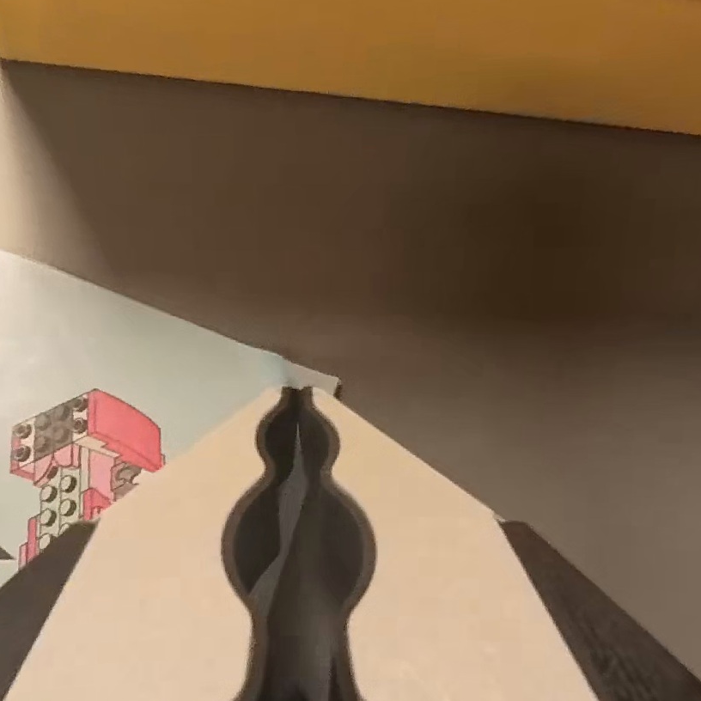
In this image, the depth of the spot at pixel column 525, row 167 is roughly 225 millimetres.
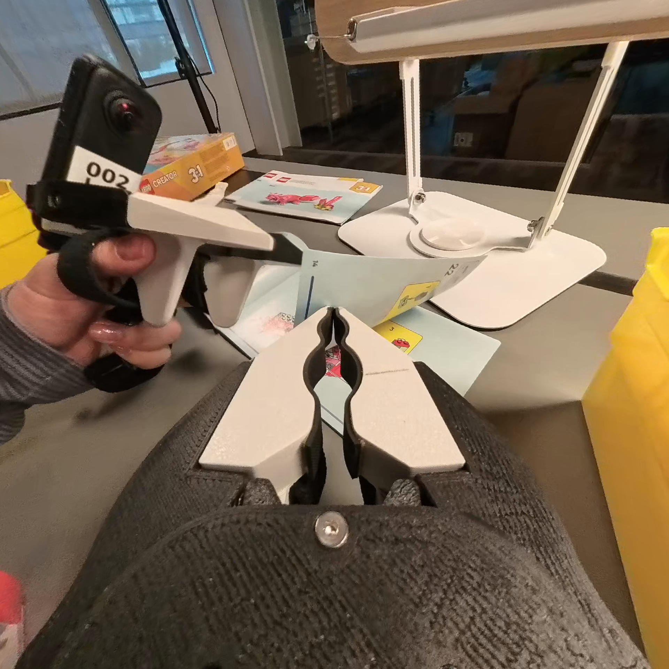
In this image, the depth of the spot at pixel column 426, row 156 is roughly 2502 millimetres.
